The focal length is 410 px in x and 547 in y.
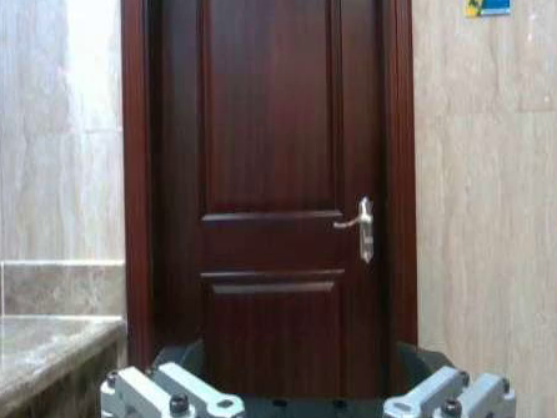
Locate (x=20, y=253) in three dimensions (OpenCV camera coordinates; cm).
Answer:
(-76.7, 10.0, 120.5)

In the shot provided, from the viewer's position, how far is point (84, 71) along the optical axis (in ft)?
4.034

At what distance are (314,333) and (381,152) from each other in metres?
0.472

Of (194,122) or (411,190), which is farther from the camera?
(194,122)

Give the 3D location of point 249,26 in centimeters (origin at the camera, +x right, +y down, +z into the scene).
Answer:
(-9.3, -44.2, 131.5)

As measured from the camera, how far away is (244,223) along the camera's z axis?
1286 millimetres

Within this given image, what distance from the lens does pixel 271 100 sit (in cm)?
130.2

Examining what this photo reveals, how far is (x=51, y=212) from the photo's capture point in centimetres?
121.1

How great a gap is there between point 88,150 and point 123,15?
317 millimetres

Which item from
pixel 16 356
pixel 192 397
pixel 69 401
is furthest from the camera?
pixel 69 401

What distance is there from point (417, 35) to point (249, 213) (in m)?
0.645

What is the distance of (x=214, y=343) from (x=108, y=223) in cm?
42.2

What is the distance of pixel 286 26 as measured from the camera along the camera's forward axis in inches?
51.58

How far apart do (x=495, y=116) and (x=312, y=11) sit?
1.974 ft

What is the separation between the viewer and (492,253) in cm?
115.8

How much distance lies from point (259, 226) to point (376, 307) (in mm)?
414

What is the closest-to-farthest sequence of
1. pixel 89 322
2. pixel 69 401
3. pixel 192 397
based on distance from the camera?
pixel 192 397 < pixel 69 401 < pixel 89 322

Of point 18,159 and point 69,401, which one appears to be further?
point 18,159

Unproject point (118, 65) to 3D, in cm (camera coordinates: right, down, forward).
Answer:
(-48.2, -32.5, 122.8)

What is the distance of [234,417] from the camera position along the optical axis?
0.442 feet

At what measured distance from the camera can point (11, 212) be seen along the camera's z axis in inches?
47.76

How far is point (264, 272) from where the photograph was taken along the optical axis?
1.278 m

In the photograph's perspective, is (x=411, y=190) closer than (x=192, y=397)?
No
